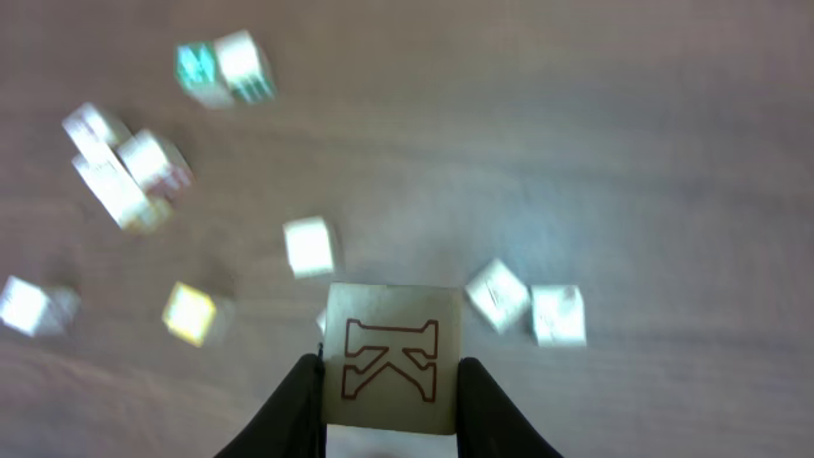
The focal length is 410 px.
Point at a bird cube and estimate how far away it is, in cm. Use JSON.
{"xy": [38, 309], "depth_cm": 30.4}
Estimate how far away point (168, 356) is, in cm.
31.8
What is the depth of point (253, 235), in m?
0.32
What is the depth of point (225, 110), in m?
0.34
